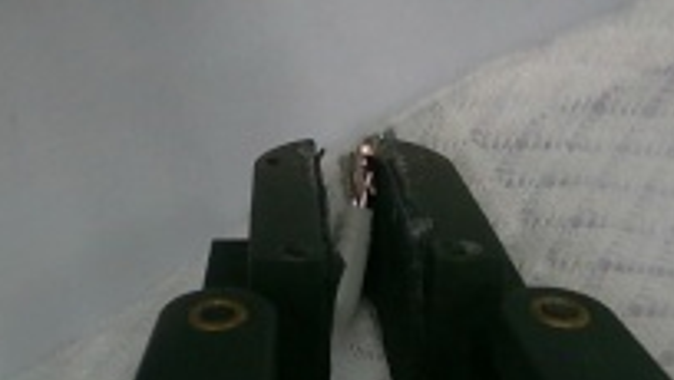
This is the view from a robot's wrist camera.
Along the viewing direction, how far away is point <622, 368>?
[A] 6cm [B] 12cm
Answer:
A
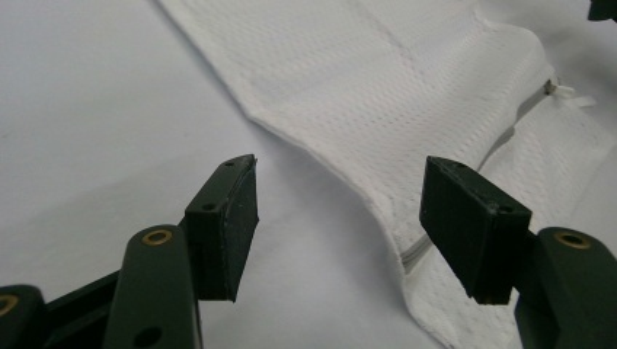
Along the viewing direction, how far away is point <427, 64>?
[A] 24cm [B] 14cm
Answer:
A
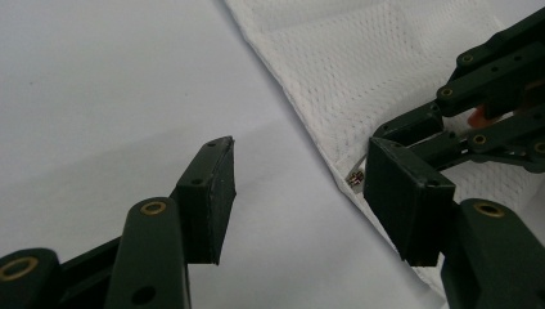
Along the viewing direction, how far away is point <306, 169>?
[A] 46cm [B] 9cm [C] 27cm [D] 16cm
Answer:
D
